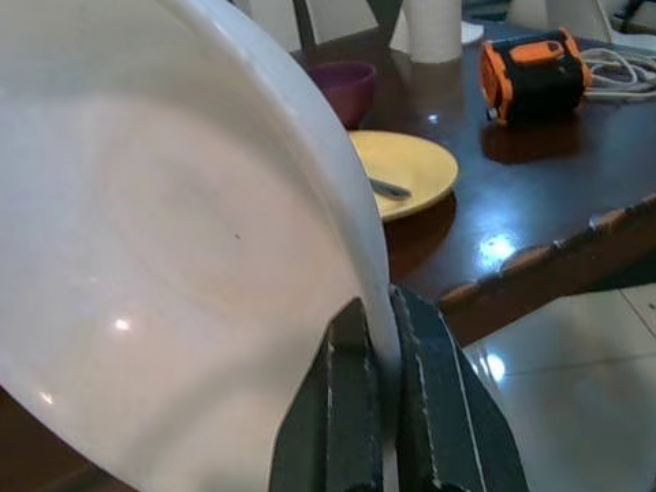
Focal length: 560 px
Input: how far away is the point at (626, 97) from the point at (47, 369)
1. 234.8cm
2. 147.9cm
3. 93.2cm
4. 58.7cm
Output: 4
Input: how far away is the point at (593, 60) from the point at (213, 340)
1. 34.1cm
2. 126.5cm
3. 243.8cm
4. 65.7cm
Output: 4
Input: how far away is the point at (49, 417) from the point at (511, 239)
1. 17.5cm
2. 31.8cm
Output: 2
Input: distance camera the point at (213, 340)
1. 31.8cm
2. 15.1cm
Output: 2
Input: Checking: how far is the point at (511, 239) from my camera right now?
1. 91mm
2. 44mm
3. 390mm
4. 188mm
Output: 3
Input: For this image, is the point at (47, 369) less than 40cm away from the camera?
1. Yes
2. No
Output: 1
